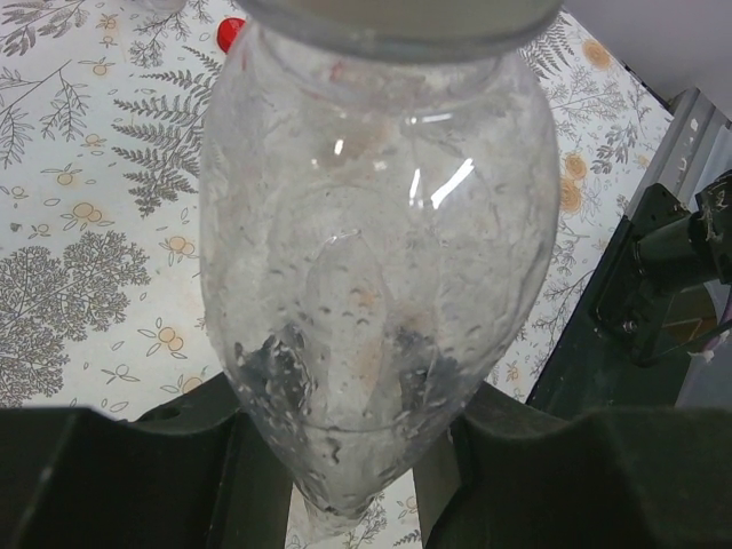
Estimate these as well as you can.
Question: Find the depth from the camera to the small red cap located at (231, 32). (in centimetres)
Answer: 34.4cm

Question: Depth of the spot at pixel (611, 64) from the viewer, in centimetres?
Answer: 52.6cm

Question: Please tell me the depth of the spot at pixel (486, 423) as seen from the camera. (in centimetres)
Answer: 7.0cm

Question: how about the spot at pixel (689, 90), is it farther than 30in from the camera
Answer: no

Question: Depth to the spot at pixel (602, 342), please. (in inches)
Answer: 15.6in

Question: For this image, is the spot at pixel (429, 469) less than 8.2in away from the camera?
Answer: yes

